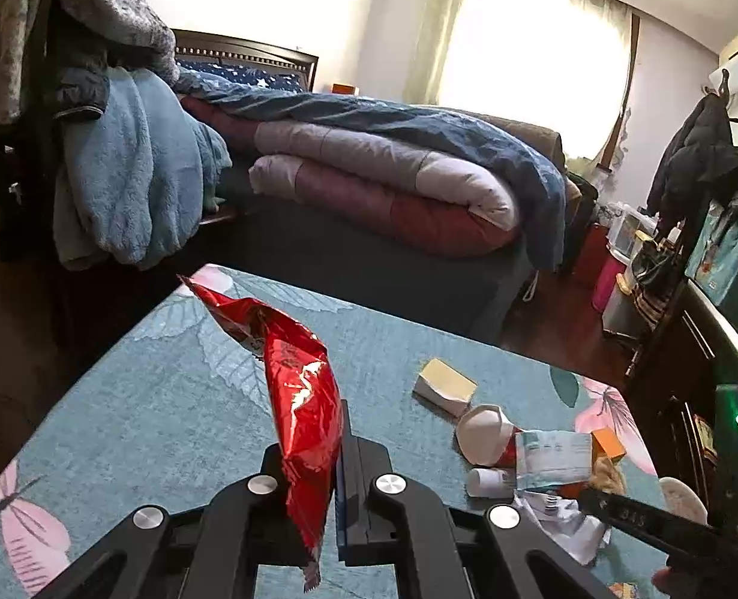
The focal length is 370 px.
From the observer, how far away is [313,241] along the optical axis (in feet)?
2.344

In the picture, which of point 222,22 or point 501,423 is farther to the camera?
point 222,22

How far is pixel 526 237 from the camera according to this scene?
0.595 m

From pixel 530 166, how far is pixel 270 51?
242.3 cm

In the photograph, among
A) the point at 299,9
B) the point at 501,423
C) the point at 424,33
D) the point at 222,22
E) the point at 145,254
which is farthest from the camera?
the point at 424,33

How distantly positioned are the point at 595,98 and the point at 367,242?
2.826 m

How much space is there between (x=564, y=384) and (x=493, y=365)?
0.104m

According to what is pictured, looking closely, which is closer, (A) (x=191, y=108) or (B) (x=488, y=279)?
(B) (x=488, y=279)

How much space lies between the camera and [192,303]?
0.337 meters

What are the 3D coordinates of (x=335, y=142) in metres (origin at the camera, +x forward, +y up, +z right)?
(0.649, 0.298, -0.056)

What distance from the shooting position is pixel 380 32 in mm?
2795

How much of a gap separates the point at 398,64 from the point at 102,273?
10.538 ft

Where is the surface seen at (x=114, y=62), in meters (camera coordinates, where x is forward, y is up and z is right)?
(0.432, 0.437, -0.430)

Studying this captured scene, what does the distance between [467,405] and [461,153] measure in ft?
1.440

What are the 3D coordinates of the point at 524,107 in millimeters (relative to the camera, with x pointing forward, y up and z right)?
(2524, 1568, 1314)

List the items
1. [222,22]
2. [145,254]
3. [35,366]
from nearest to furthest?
[145,254] < [35,366] < [222,22]

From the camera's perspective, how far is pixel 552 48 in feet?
7.181

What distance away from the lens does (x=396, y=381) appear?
320 mm

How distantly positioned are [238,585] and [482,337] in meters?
0.643

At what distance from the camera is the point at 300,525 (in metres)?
0.060

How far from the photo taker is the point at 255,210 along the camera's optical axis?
2.490ft

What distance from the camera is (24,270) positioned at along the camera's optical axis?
1.019 meters

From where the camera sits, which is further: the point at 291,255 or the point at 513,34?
the point at 513,34
